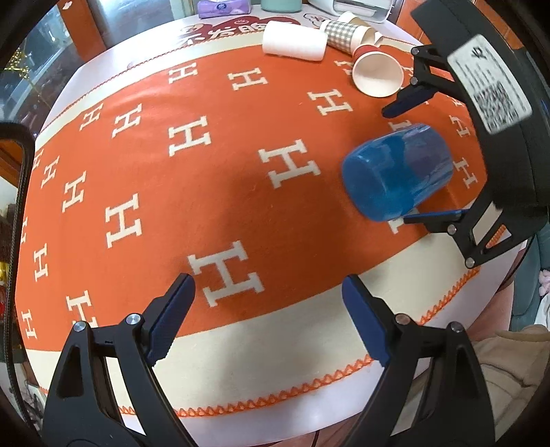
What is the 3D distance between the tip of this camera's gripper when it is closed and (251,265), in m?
0.039

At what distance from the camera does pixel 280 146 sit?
0.204m

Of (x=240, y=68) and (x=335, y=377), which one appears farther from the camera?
(x=240, y=68)

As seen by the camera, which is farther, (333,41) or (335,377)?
(333,41)

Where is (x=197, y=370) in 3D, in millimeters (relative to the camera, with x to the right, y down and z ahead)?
(-60, 129, 135)

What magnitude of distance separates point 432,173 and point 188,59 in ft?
1.263

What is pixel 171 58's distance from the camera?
27.3 centimetres

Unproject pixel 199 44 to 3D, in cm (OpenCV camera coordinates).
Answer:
(-13.5, -33.3, 29.0)

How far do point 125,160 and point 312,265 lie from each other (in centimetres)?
23.1

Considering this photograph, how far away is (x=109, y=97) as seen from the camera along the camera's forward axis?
0.244 meters

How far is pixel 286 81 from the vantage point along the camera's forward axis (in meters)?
0.243

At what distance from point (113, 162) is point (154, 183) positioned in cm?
8.0

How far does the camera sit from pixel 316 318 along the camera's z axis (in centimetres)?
15.3

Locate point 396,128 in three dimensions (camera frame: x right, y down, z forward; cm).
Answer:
(16.5, -11.5, 22.3)

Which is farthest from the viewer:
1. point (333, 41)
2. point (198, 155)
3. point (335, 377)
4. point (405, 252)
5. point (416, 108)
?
point (333, 41)

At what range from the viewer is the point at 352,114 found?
22.5 cm

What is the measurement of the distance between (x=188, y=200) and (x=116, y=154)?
0.431 feet

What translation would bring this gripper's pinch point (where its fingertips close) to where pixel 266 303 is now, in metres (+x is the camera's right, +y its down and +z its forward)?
(-0.002, 0.034, 0.026)

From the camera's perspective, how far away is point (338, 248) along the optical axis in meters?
0.172

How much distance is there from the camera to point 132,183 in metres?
0.188

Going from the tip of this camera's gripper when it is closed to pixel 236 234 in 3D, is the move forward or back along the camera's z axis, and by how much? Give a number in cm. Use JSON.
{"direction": "forward", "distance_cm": 4.4}

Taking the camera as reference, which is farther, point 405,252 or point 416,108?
point 416,108

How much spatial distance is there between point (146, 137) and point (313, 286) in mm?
241

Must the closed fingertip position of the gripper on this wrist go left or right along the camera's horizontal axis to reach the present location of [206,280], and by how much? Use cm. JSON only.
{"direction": "left", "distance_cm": 5.1}

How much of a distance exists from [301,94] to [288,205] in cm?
15.5

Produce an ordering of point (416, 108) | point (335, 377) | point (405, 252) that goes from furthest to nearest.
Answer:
point (416, 108), point (405, 252), point (335, 377)

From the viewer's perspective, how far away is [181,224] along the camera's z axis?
6.94 inches
